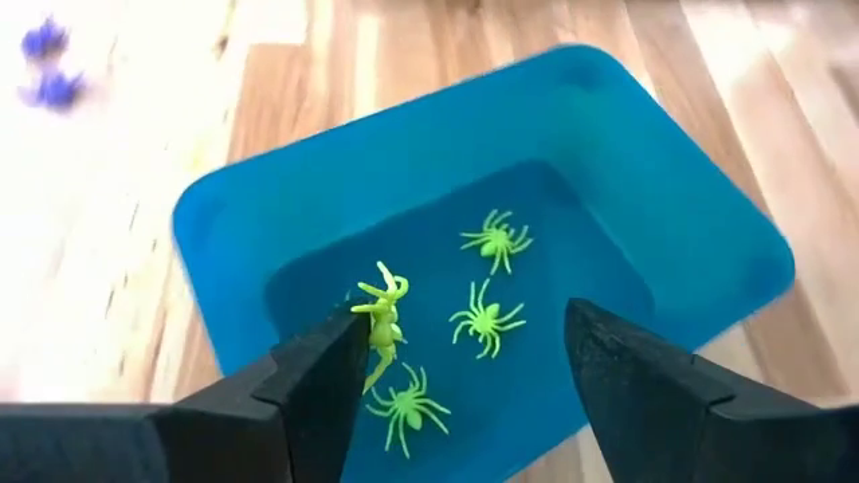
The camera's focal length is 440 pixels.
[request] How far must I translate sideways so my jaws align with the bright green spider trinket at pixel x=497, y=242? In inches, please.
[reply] 0.8 in right
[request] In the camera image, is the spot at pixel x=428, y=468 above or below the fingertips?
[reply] below
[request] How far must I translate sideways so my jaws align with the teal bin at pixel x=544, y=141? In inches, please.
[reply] 1.9 in right
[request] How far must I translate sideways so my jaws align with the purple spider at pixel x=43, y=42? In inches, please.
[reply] 9.3 in left
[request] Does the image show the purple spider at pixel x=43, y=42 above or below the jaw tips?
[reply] above
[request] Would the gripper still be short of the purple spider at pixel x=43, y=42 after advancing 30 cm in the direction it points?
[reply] no
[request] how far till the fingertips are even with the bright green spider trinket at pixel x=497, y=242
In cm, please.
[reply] roughly 10.4 cm
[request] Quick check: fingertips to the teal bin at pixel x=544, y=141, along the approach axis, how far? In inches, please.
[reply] roughly 5.3 in
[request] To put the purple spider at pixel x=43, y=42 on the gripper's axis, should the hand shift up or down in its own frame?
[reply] up
